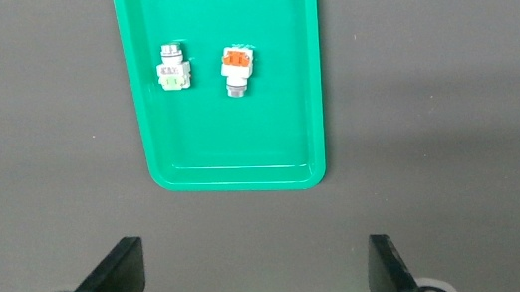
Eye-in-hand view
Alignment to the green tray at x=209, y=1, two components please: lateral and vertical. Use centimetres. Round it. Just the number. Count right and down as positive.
(-9, -18)
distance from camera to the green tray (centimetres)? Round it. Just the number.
52
